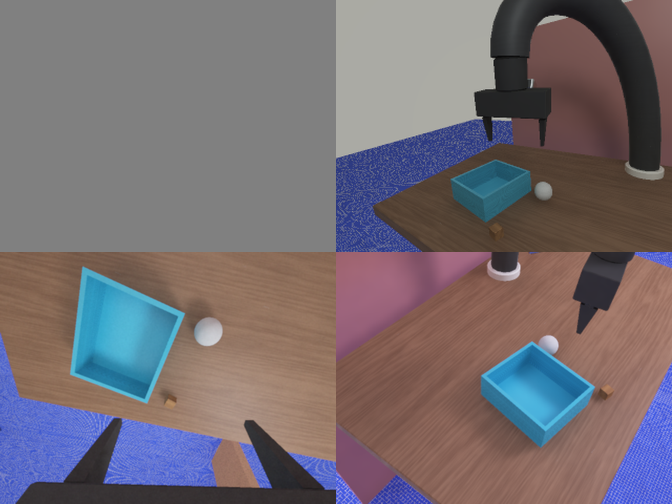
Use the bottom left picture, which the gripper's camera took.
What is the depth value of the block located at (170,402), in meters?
Roughly 0.284 meters
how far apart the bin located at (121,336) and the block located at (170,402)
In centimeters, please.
Roughly 15.4 centimeters
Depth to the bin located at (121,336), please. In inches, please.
Roughly 10.0 inches
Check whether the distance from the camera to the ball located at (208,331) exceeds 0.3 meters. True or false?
False
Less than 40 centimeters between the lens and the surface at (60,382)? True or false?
True
